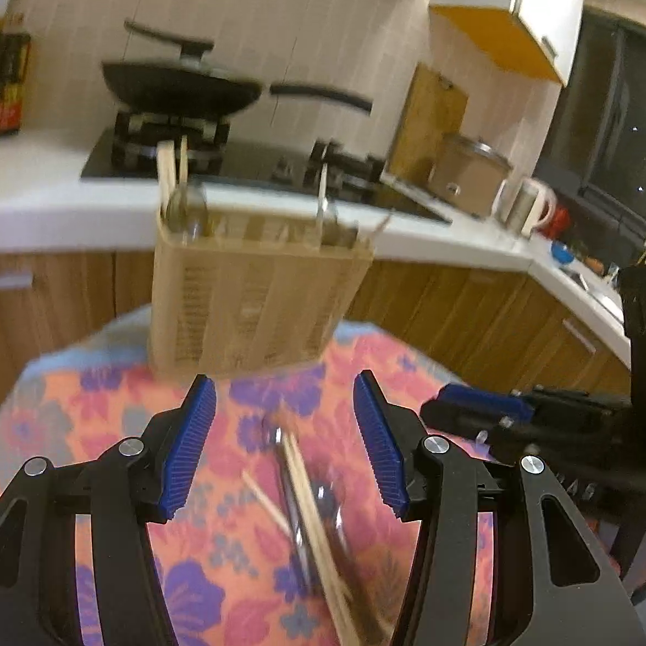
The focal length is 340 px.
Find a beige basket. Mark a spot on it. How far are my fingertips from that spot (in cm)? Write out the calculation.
Where the fingertips would meet: at (284, 386), depth: about 13.1 cm
Beige basket: at (253, 297), depth: about 26.7 cm
Ahead = object depth - fingertip depth = 26.7 - 13.1 = 13.6 cm
Right of the fingertips: about -2.5 cm
Down from the fingertips: about -3.6 cm
Distance = sqrt(ahead^2 + right^2 + down^2) = sqrt(13.6^2 + (-2.5)^2 + (-3.6)^2) = 14.3 cm
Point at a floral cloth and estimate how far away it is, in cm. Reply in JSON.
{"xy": [229, 579], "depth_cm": 16.8}
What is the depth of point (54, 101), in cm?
59.9
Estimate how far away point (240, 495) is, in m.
0.226
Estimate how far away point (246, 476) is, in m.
0.242
